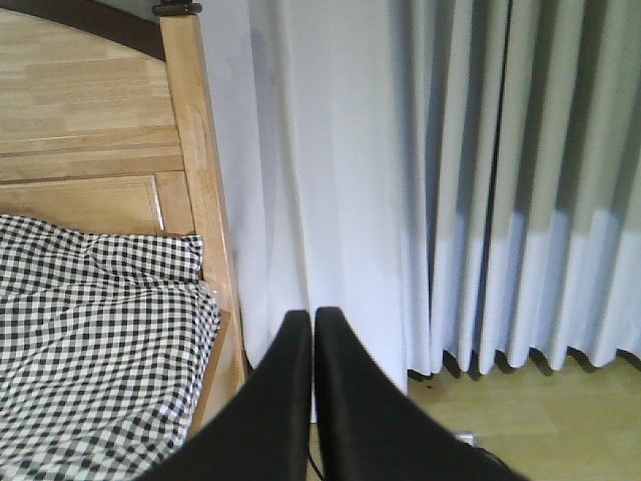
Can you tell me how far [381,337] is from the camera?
119.4cm

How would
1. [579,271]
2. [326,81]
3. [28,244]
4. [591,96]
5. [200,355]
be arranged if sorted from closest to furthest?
[200,355], [28,244], [326,81], [591,96], [579,271]

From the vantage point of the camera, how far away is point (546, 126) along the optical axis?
1.173 metres

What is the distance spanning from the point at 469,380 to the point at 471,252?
0.411m

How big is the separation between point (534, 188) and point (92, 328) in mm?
1027

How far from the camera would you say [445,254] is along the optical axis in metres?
1.267

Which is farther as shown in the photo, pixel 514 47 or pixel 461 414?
pixel 461 414

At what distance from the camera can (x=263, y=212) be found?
1.143 metres

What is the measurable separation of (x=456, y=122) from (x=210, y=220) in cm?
60.5

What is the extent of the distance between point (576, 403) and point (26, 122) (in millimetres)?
1475

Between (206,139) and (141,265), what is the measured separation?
28.4 cm

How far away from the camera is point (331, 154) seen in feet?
3.600

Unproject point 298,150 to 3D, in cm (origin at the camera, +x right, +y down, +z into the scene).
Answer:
(-2.4, -14.0, 103.8)

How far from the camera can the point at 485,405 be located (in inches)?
53.13

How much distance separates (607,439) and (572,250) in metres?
0.468

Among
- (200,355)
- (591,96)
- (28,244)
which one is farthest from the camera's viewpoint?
(591,96)

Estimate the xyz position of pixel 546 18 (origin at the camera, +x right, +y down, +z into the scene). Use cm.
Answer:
(53.0, -44.8, 112.8)

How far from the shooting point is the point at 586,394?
136.7 centimetres

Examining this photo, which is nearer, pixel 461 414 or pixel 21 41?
pixel 21 41

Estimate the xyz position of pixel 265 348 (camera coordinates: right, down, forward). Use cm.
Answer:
(-10.5, 30.7, 116.9)

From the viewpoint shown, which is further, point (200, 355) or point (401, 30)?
point (401, 30)

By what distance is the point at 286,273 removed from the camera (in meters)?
1.144

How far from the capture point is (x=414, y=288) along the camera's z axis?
4.288 feet
